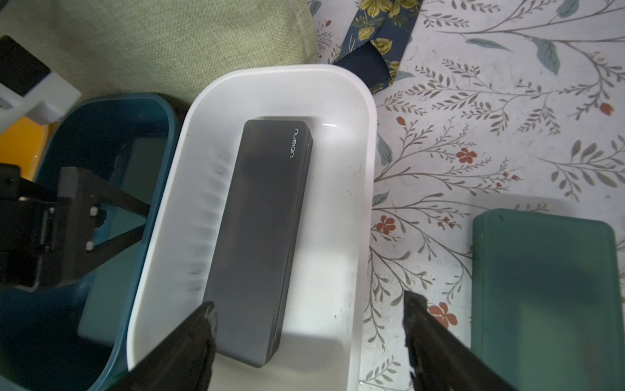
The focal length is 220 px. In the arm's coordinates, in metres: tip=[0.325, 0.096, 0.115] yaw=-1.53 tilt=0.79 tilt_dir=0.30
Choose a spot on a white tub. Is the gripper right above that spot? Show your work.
White tub: at (368, 136)
Spot straight below the gripper: (339, 290)
Gap right in the picture ~ 0.031 m
Gap up in the picture ~ 0.098 m
Picture right, in the arm's axes = (cos(yaw), sin(yaw)) = (cos(-1.53), sin(-1.53)) = (0.041, -0.999)
Picture up, in the arm's axes = (-sin(yaw), cos(yaw)) = (0.999, 0.041)
Move = gap right * picture right + gap up * picture up = 0.031 * (0.041, -0.999) + 0.098 * (0.999, 0.041) = (0.099, -0.027) m
Goal = tip + move = (0.325, 0.096) + (0.099, -0.027) = (0.424, 0.069) m
Distance to move = sqrt(0.099**2 + (-0.027)**2) = 0.103 m
Lined up (within 0.02 m)? 0.103 >= 0.02, so no
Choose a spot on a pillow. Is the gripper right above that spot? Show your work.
Pillow: at (170, 44)
Spot straight below the gripper: (339, 290)
Gap right in the picture ~ -0.113 m
Gap up in the picture ~ 0.170 m
Picture right, in the arm's axes = (cos(yaw), sin(yaw)) = (cos(-1.53), sin(-1.53)) = (0.041, -0.999)
Picture up, in the arm's axes = (-sin(yaw), cos(yaw)) = (0.999, 0.041)
Move = gap right * picture right + gap up * picture up = -0.113 * (0.041, -0.999) + 0.170 * (0.999, 0.041) = (0.165, 0.120) m
Goal = tip + move = (0.325, 0.096) + (0.165, 0.120) = (0.490, 0.216) m
Distance to move = sqrt(0.165**2 + 0.120**2) = 0.204 m
Lined up (within 0.02 m)? 0.204 >= 0.02, so no
